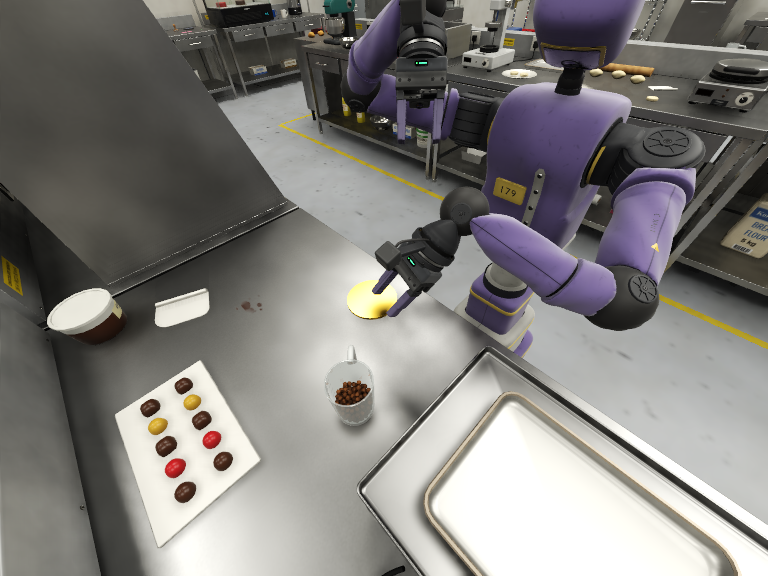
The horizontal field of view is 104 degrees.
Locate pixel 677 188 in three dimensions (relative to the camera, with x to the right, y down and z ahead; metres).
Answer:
(0.392, -0.133, 0.402)

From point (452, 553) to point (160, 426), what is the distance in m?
0.502

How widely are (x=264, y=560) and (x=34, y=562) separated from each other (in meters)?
0.251

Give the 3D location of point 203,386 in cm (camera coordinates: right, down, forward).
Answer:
(-34.8, 19.0, 58.0)

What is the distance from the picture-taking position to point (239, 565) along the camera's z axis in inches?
16.10

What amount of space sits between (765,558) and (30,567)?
2.586ft

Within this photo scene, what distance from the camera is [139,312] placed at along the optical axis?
72.5cm

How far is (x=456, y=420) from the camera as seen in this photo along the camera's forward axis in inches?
16.39

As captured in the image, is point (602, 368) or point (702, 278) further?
point (702, 278)

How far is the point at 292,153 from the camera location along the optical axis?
11.044ft

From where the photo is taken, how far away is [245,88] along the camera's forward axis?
4890mm

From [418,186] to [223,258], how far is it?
2.230 m

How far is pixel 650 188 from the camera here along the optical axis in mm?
409

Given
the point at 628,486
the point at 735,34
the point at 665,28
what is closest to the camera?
the point at 628,486

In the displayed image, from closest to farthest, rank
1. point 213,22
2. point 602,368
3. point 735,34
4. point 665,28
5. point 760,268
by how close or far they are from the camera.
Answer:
point 602,368
point 760,268
point 735,34
point 665,28
point 213,22

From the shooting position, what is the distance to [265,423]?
535 millimetres

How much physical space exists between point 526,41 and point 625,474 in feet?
9.680

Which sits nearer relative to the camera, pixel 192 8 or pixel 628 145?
pixel 628 145

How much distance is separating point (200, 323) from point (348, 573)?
0.563 meters

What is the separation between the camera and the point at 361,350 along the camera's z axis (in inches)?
24.75

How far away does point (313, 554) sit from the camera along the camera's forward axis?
16.28 inches

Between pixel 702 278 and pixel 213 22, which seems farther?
pixel 213 22

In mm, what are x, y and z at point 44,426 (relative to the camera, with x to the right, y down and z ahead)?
(-552, 225, 489)
